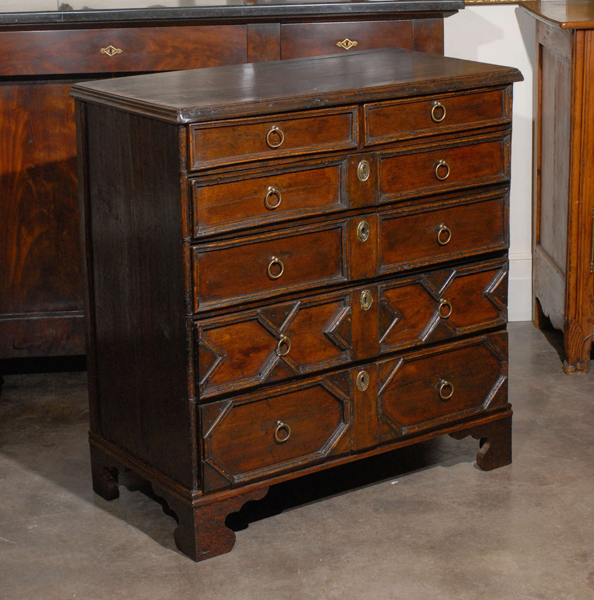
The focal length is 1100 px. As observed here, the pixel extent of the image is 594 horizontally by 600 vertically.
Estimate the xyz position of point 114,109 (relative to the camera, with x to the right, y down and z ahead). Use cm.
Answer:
(-42, -44, 254)

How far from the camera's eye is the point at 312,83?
103 inches

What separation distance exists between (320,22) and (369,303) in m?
1.10

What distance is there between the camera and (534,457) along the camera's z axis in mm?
3104

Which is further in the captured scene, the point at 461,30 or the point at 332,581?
the point at 461,30

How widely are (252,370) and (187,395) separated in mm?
167

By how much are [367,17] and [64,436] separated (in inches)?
62.3

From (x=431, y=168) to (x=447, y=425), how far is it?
2.31 ft

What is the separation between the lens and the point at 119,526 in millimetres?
2783

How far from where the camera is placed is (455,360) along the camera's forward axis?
9.55 feet

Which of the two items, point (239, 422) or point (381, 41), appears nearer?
point (239, 422)

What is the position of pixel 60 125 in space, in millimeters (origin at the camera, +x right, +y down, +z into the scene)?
(-744, -547, 3443)

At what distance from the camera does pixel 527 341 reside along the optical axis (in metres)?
4.03

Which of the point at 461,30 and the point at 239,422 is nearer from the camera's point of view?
the point at 239,422

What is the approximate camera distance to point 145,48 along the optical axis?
131 inches

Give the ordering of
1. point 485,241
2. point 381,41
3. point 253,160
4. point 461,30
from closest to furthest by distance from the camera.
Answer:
point 253,160
point 485,241
point 381,41
point 461,30

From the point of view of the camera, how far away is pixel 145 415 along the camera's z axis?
2691mm

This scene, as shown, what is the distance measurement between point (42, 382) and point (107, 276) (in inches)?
46.3

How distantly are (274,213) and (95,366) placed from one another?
71 cm

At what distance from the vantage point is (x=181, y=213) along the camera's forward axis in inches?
93.6

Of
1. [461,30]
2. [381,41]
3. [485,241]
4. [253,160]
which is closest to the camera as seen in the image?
[253,160]

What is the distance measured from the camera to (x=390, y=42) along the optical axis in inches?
134

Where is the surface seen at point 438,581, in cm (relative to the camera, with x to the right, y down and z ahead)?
(32, 64, 250)
